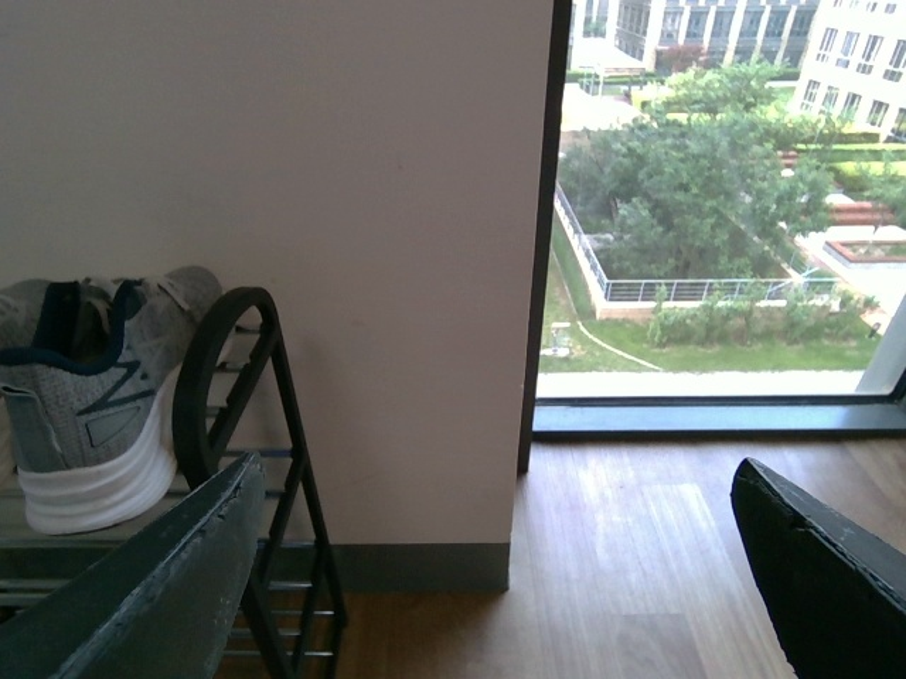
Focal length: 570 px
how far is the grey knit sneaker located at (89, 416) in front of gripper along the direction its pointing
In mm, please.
Something like 189 millimetres.

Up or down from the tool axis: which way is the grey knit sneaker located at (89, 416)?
It's down.

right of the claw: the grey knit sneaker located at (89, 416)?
No.

